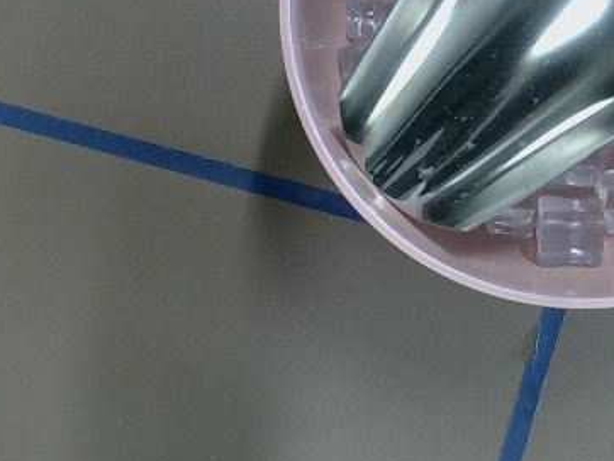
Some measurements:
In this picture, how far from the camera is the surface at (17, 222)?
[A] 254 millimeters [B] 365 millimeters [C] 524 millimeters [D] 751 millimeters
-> B
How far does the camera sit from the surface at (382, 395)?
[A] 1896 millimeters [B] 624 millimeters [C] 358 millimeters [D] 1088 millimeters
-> C
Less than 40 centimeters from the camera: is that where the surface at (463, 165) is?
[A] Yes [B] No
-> A
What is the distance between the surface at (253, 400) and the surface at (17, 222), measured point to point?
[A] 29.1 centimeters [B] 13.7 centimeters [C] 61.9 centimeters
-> B
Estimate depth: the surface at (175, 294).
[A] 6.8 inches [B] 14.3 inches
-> B
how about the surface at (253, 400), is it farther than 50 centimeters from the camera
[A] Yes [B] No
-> B
